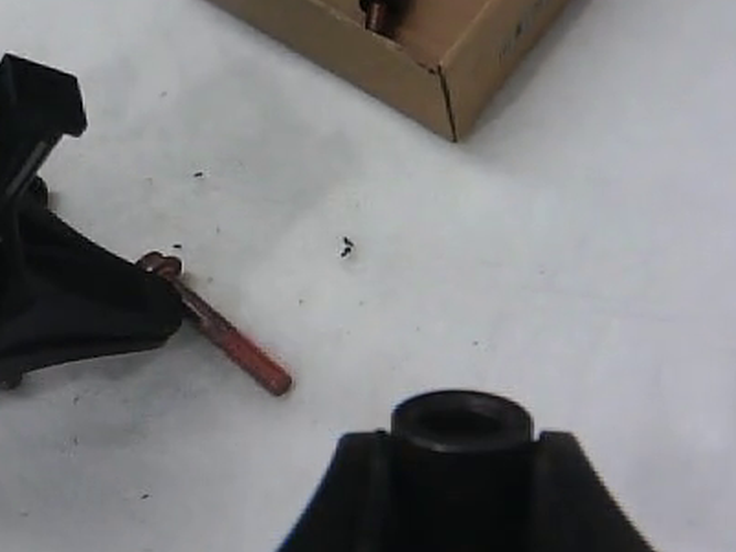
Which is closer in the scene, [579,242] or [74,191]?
[579,242]

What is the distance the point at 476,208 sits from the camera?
35.0 cm

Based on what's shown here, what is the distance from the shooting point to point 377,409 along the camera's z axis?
33.0cm

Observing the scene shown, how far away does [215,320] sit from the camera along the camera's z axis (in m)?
0.348

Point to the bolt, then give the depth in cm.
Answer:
[235, 353], 34.1 cm

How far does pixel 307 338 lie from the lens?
0.345 meters

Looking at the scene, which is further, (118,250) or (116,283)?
(118,250)

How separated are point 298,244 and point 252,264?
20 mm

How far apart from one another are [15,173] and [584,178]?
20.4 centimetres

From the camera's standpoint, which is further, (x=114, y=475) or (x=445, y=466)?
(x=114, y=475)

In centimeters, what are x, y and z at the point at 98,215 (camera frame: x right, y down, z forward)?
(-10.9, -2.5, 37.9)

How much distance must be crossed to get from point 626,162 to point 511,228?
53mm

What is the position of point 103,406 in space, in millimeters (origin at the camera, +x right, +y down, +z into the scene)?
(-98, 49, 351)

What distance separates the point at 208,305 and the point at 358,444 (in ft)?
0.837

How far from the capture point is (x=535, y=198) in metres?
0.347

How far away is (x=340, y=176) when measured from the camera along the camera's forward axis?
36.6 centimetres

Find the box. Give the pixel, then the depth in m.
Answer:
(538,4), 0.349 m

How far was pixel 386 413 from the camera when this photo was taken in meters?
0.329

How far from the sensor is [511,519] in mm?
102
